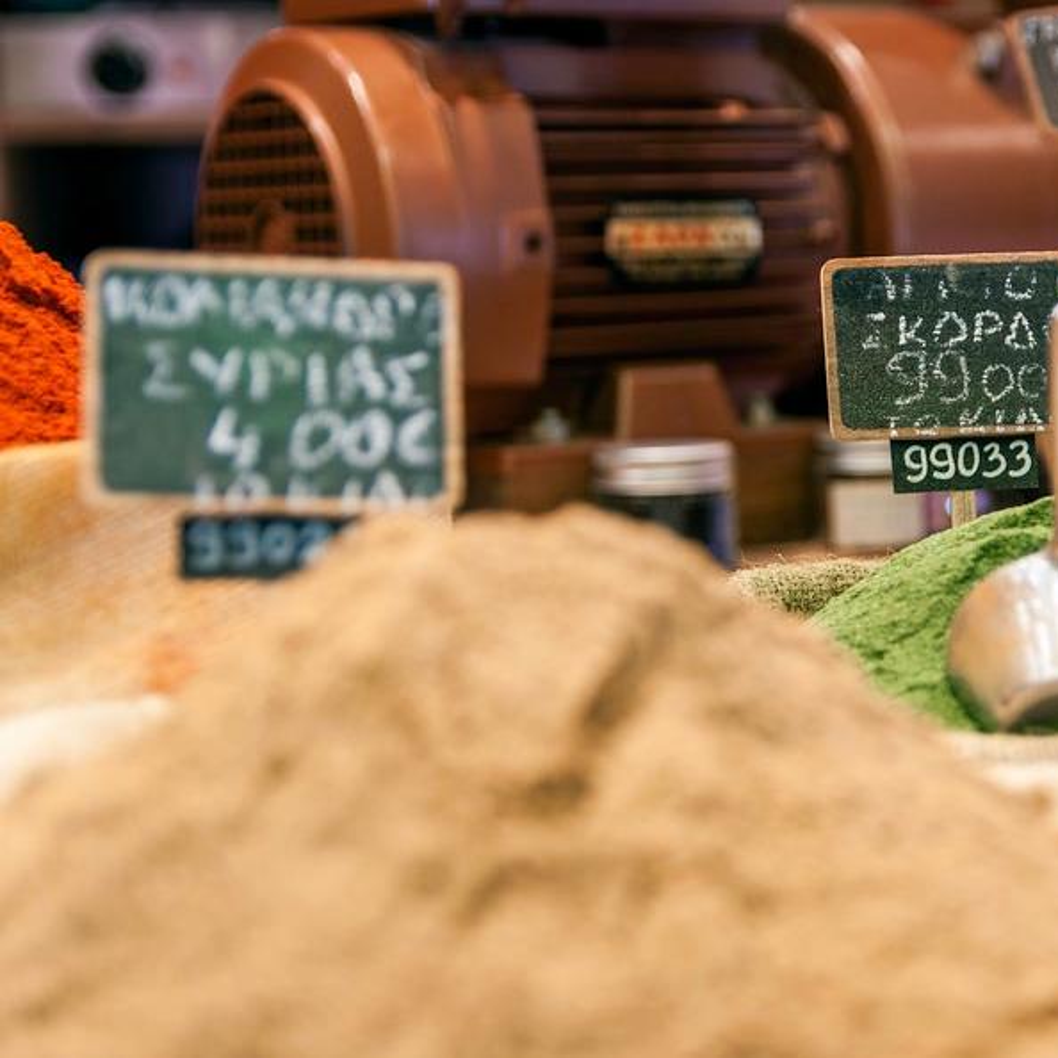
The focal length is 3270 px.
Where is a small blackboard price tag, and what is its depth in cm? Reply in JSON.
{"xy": [275, 380], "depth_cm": 123.5}
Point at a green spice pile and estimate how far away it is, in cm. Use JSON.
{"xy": [1000, 538], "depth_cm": 144.1}
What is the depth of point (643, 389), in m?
2.28
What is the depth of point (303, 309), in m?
1.25
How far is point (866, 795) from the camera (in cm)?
106.8
